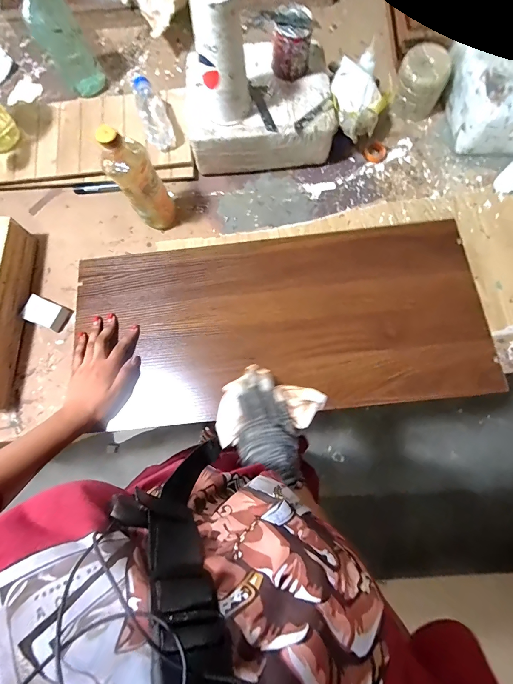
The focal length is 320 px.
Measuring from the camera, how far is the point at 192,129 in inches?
22.97

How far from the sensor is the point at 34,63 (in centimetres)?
73.1

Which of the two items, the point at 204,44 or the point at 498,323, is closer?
the point at 204,44

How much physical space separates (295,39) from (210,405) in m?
0.605

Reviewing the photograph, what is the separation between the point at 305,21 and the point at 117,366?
63.5 cm

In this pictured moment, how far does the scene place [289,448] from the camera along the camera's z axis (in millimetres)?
475

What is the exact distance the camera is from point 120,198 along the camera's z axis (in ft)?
2.116

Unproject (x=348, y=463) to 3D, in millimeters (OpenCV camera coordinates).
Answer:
(387, 511, 1355)

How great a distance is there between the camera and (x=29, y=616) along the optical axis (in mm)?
158

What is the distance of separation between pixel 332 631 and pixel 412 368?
42.1cm

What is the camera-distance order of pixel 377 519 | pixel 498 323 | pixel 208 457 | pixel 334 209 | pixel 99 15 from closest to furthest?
pixel 208 457 < pixel 498 323 < pixel 334 209 < pixel 99 15 < pixel 377 519

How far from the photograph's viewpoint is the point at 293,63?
554 millimetres

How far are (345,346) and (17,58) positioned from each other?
983mm

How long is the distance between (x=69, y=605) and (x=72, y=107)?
0.854m

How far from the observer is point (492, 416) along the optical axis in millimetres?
1455

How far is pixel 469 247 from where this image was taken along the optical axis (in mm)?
600

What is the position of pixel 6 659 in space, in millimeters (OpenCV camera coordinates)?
(-111, 141, 143)

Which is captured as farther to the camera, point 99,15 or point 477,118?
point 99,15

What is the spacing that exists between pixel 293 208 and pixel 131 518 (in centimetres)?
59.8

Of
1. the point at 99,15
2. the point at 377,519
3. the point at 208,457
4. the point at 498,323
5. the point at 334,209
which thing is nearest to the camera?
the point at 208,457

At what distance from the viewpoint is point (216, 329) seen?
563 mm

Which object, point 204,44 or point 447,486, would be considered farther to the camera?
point 447,486

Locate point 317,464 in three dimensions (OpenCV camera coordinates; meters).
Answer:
(0.257, 0.519, 1.363)
